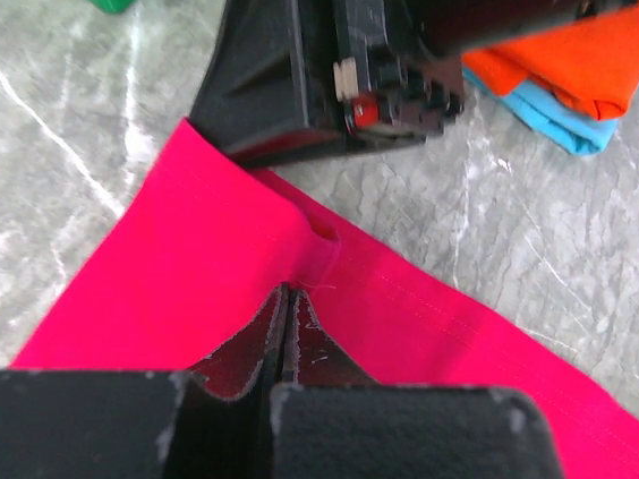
### Estimate how far from the lens pixel (141, 108) is. Report lengths in centimetres.
That's 21.0 centimeters.

### Guess how far pixel (312, 85) is from the lens. Report lengths in centimetres.
12.0 centimeters or so.

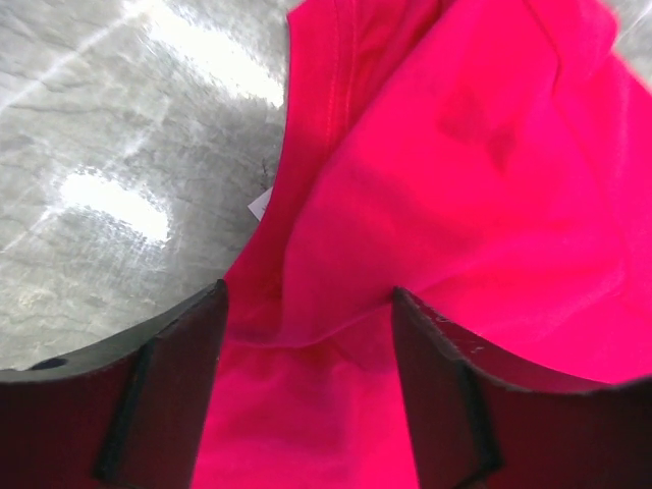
### Estimate how far from the lens pixel (269, 200) is. Report lengths in centimetres.
That's 16.8 centimeters.

### Guess how far pixel (618, 162) is from the lens. Report lengths in centimetres.
18.7 centimeters or so.

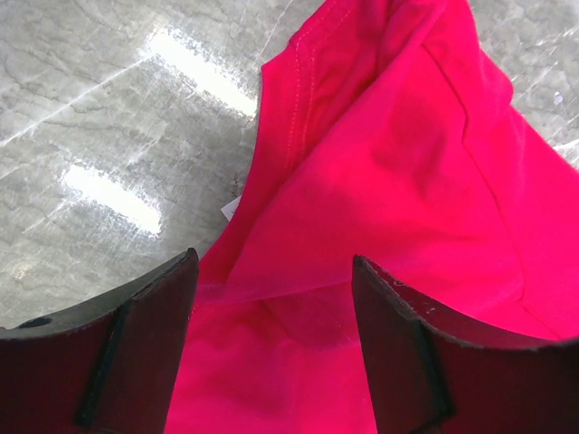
### Estimate how far from the lens pixel (528, 412) is. Report lengths in centimetres.
That's 4.6 centimeters.

### Guess how far pixel (120, 51) is from the lens. Report lengths in centimetres.
16.3 centimeters or so.

